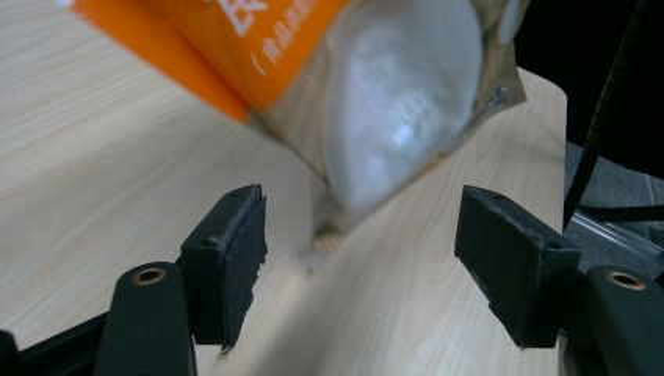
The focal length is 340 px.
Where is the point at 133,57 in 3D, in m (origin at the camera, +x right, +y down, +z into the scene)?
(-0.145, -0.096, 0.246)

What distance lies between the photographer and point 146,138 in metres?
0.201

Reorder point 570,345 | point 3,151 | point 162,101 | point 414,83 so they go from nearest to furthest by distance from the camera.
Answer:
point 570,345 → point 414,83 → point 3,151 → point 162,101

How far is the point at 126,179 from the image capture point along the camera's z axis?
18.0cm

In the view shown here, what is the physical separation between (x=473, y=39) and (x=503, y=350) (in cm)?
14.3

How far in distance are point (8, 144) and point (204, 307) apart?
0.612ft

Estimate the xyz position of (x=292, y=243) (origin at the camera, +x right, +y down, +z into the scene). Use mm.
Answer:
(-21, 29, 177)

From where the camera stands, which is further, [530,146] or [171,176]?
[530,146]

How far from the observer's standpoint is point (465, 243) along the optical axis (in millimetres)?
98

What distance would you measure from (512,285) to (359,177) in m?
0.052

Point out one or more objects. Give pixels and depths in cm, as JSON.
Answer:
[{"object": "bag", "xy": [392, 101], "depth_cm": 10.5}]

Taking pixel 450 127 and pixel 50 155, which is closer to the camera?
pixel 450 127

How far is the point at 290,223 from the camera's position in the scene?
185 millimetres

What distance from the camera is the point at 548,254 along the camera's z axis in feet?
0.222

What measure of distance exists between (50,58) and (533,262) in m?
0.297

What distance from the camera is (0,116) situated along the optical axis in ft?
0.620

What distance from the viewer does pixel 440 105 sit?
0.108 metres

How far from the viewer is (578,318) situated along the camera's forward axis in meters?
0.066
